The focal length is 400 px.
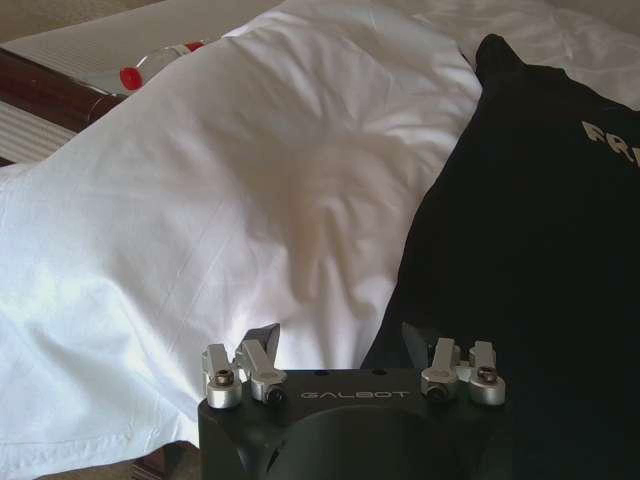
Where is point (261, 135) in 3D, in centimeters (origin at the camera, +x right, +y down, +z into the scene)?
(-4.6, -8.5, 30.3)

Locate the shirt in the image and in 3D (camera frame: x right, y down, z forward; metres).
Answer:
[530,250], at (0.175, 0.004, 0.329)

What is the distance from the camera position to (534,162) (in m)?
0.414

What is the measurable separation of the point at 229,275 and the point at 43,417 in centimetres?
14.1

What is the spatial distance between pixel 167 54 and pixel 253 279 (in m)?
0.559

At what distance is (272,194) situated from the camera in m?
0.275

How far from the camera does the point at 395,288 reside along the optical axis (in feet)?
0.903

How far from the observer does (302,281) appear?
0.253 metres

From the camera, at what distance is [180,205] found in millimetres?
232

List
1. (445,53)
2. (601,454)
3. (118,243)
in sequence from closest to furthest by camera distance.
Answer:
(118,243)
(601,454)
(445,53)

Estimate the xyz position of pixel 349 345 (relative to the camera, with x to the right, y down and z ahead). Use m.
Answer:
(0.017, 0.063, 0.248)

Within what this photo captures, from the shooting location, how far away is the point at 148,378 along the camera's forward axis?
23.9 cm

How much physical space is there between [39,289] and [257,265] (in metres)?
0.116

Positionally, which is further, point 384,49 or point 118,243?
point 384,49

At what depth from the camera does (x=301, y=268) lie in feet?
0.844

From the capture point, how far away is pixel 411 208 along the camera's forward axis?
1.065ft

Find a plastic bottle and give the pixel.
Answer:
[151, 69]

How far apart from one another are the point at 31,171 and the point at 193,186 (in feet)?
0.286

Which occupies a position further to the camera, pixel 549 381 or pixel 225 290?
pixel 549 381
